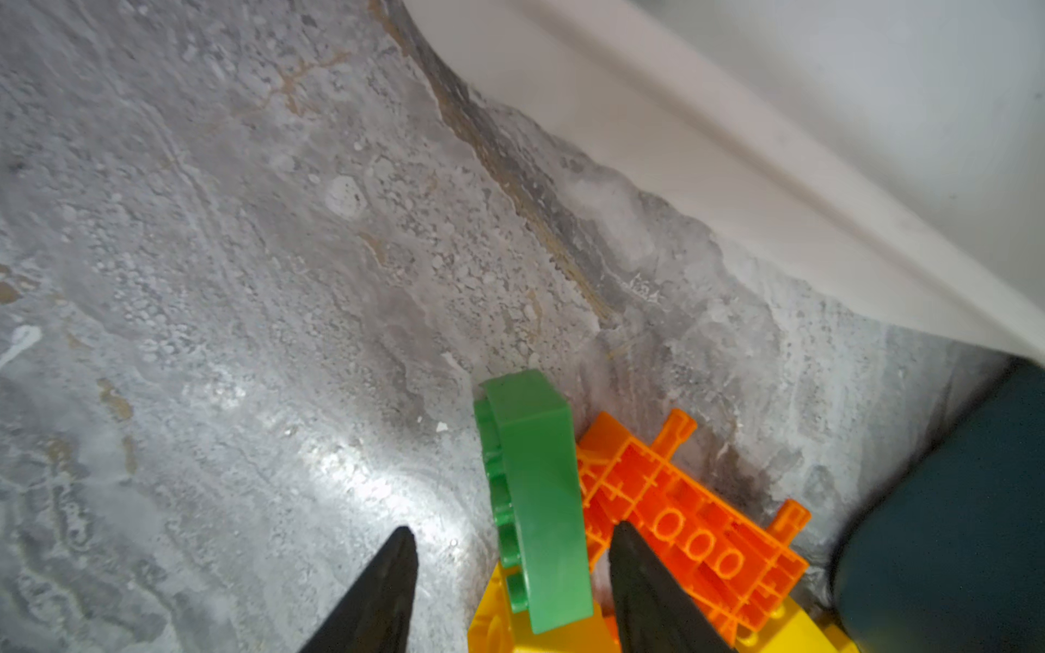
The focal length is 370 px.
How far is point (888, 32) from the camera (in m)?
0.120
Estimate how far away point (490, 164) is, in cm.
10.7
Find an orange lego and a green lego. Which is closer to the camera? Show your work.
Orange lego: at (735, 565), depth: about 13.0 cm
Green lego: at (524, 418), depth: about 9.4 cm
Compare the depths: 9.4 < 13.0
Answer: green lego
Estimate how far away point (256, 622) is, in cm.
12.1
